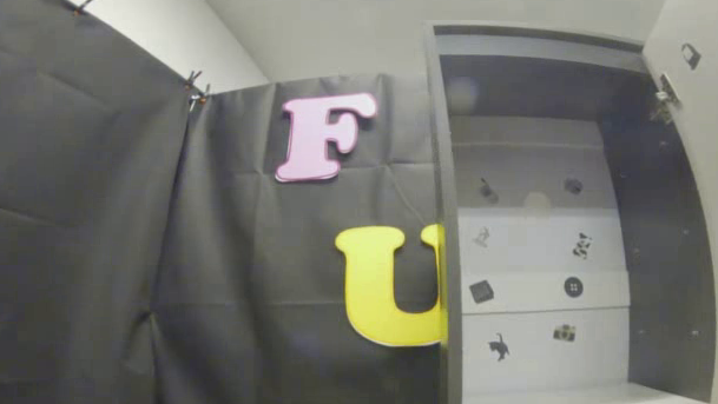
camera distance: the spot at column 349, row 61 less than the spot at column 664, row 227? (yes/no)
No.
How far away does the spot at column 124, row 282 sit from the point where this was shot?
33.6 inches.
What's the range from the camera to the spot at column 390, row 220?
38.3 inches.
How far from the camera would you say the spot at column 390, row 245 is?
36.3 inches.
